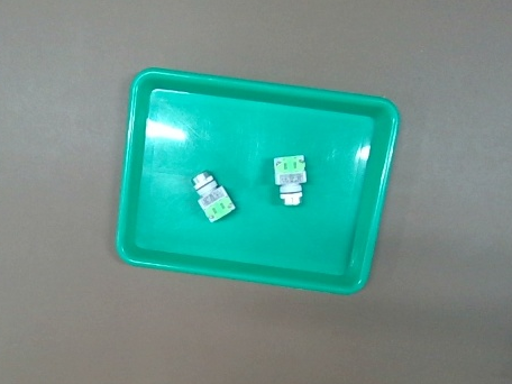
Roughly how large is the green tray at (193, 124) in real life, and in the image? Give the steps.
Actual span ≈ 33.3 cm
Edges: (124, 165), (383, 198)
Span in the image = √((383 - 124)² + (198 - 165)²) = 261 px
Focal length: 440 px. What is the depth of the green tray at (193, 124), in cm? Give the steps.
Depth = focal length · actual span / span in the image = 440 · 33.3 / 261 = 56.1 cm
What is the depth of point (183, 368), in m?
0.63
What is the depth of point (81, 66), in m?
0.56
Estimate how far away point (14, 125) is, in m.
0.58
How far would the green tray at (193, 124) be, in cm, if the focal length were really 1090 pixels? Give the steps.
Depth = focal length · actual span / span in the image = 1090 · 33.3 / 261 = 139.1 cm
